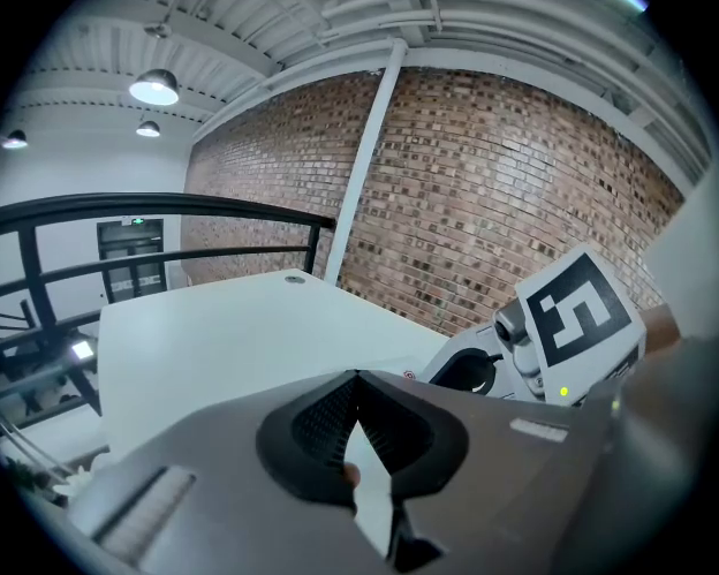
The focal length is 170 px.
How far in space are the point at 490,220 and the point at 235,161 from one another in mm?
2971

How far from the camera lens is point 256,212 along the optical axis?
27.86 inches

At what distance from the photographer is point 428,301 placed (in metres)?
1.086

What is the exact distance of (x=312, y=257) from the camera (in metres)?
1.202

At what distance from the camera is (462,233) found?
36.23 inches

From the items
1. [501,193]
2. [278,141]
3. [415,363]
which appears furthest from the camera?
[278,141]

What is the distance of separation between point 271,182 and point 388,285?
61.97 inches

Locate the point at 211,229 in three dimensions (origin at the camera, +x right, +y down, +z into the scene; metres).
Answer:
(-2.568, -1.007, 2.395)

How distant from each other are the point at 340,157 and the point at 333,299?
4.053 feet

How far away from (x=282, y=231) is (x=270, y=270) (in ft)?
1.507

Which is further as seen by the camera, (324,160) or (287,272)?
(324,160)

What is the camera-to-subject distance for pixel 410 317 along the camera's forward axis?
1.158 metres

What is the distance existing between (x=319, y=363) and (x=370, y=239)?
1.033 meters

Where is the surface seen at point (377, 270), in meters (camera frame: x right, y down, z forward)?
(0.124, -0.121, 1.202)

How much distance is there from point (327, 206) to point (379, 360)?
127.4 centimetres

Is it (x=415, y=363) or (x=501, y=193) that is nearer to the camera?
(x=415, y=363)

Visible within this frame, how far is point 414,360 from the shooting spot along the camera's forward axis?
0.340 m

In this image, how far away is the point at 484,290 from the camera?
921 mm

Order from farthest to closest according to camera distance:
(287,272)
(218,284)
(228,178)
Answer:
1. (228,178)
2. (287,272)
3. (218,284)

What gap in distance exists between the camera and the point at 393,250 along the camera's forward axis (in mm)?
1126

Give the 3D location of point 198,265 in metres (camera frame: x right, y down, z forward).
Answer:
(-3.469, -0.477, 2.943)

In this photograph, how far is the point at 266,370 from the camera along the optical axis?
8.84 inches

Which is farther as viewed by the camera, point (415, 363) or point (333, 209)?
point (333, 209)
